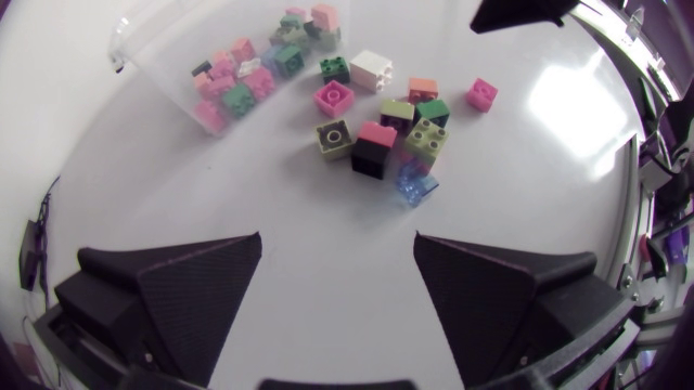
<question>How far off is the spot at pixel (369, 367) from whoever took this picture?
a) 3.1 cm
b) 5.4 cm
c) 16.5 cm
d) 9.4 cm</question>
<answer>c)</answer>
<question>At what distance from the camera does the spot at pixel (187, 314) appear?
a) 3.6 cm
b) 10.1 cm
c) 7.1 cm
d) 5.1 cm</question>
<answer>d)</answer>
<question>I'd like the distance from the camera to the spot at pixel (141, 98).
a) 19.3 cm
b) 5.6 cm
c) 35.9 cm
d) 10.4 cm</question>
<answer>c)</answer>
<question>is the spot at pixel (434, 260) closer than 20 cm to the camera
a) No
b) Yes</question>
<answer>b)</answer>
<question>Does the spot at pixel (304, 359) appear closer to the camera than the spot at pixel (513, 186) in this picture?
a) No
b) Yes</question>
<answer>b)</answer>
